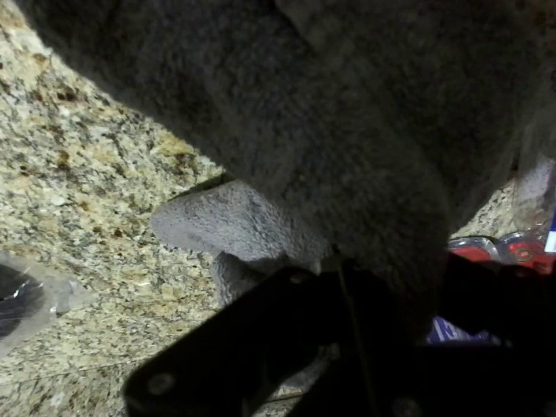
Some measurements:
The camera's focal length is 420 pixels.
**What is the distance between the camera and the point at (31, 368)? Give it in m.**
Around 0.515 meters.

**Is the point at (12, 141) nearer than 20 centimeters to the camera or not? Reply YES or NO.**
NO.

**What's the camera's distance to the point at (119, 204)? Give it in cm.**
Close to 33.6 centimeters.

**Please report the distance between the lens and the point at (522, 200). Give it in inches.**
14.2 inches from the camera.

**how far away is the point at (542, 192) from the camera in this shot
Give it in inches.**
The camera is 12.5 inches from the point at (542, 192).

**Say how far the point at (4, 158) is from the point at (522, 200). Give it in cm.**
About 40.2 centimeters, straight-line.

